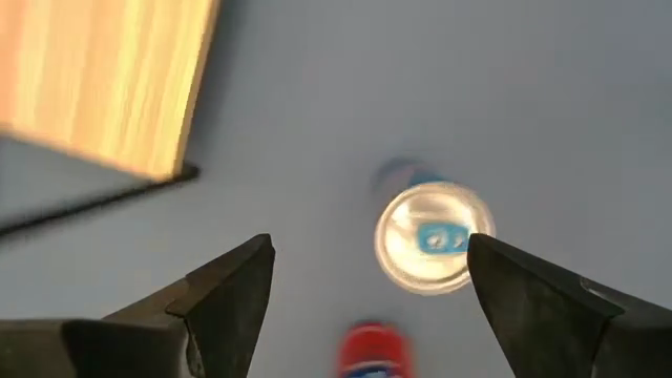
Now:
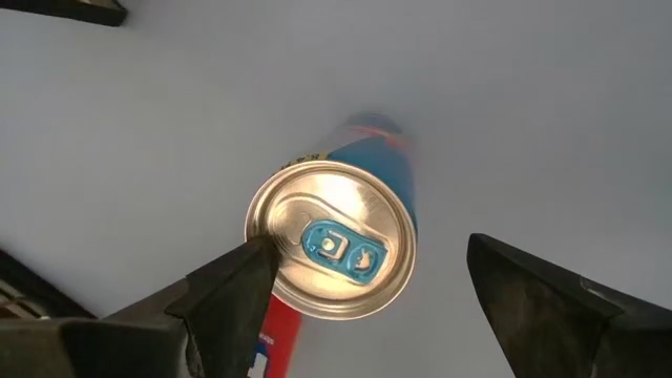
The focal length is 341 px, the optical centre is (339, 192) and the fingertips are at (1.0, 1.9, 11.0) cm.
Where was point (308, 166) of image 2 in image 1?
[393, 203]
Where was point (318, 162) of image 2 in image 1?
[398, 197]
